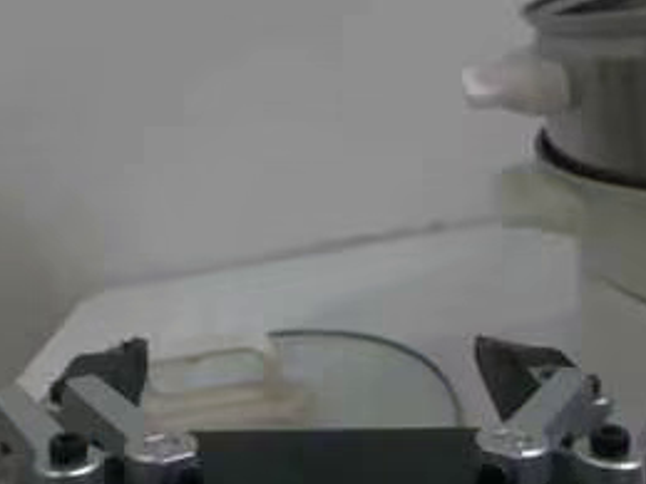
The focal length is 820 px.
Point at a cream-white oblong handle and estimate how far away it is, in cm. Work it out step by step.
Location: (520, 85)
Opposite edges: (463, 81), (567, 81)
Apparent size = 567 - 463 = 104 px
Real size ≈ 5.0 cm
Depth = focal length * real size / apparent size = 820 * 5.0 / 104 = 39.4 cm
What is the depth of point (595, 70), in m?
0.35
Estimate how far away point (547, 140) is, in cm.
42.3
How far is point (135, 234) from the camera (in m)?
0.83
